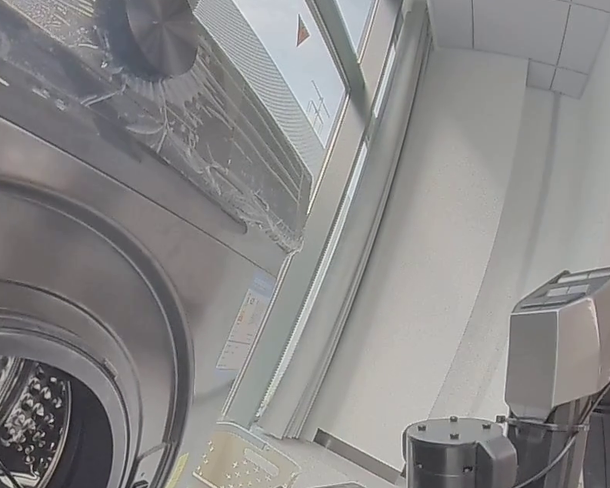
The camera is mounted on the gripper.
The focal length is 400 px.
The surface at x=419, y=68: how much farther than the surface at x=136, y=63? Give it in metres. Answer: ~2.58 meters.
If you stretched a string from the surface at x=136, y=63 straight to the surface at x=353, y=266, how long would it be? Give it in metres. Answer: ~2.16 meters.
Give the depth of the surface at x=353, y=266 relative to the camera. Give it in metres. Answer: ~2.31 meters.
How far from the camera would you say the surface at x=437, y=78 is? Give it in metres. Answer: ~2.84 meters.
Give me the range from the camera to the surface at x=39, y=2. Give it in metres. Answer: ~0.13 meters.
How far into the scene is the surface at x=406, y=21, counting from the camera? Give it in metres. Answer: ~2.67 meters.
How far back from the lens is the surface at x=238, y=469? Give it in metres. Answer: ~0.97 meters.
